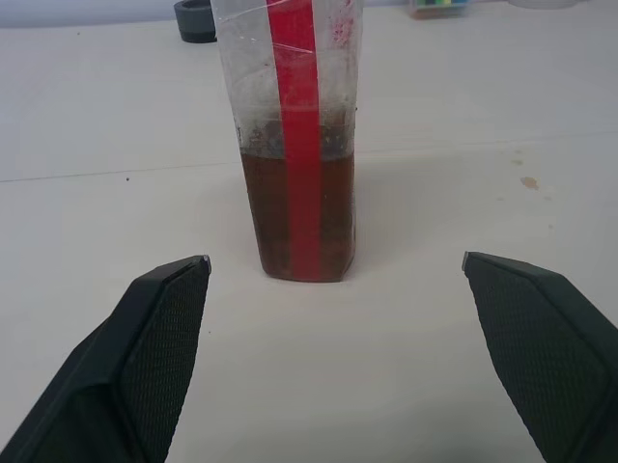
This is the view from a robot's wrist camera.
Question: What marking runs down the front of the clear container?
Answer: A vertical red stripe

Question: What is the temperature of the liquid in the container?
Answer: Can't tell from the photo

Question: Does the camera see the point at (514, 16) from a shorter distance than the point at (329, 122)? Answer yes or no.
Answer: No

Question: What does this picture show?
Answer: Two dark gripper fingers reach toward a clear container of dark brown liquid with a red stripe, standing on a white surface with a few small objects behind it.

Question: In this photo, does the point at (165, 306) lie less than 2 inches from the point the shot was taken from? Answer yes or no.
Answer: No

